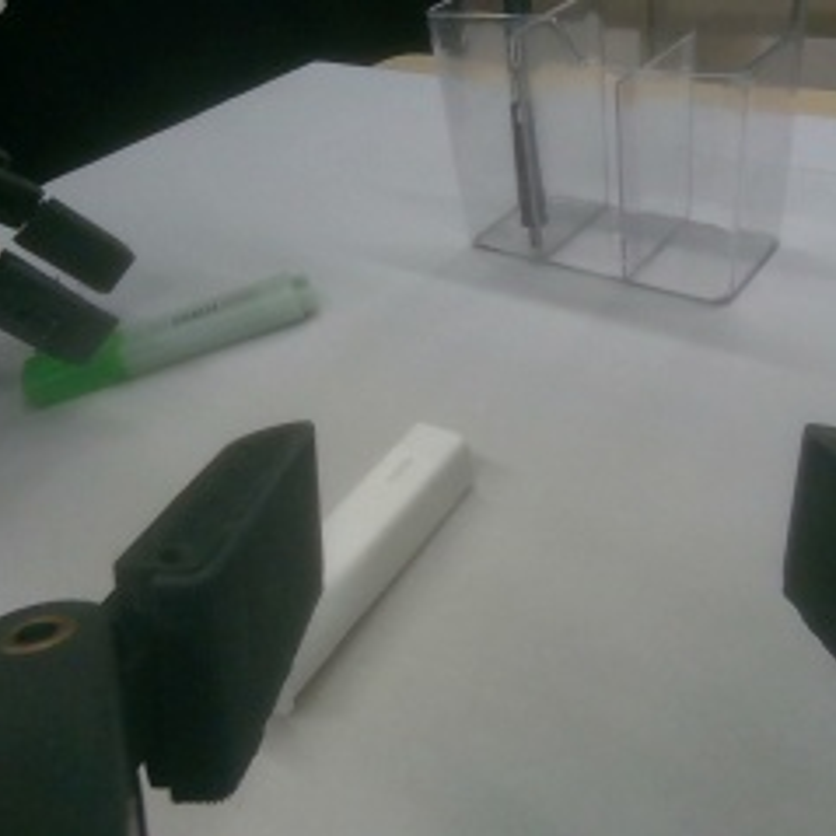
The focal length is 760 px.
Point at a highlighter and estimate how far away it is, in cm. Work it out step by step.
Pixel: (271, 306)
Endpoints: (21, 387), (310, 291)
Size in pixels = √((310 − 21)² + (387 − 291)²) = 305 px
Real size ≈ 11.9 cm
Distance from the camera = focal length × real size ÷ size in pixels = 760 × 11.9 ÷ 305 = 29.7 cm
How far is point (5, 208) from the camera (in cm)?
30.2
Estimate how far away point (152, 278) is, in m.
0.375
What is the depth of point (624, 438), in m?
0.243
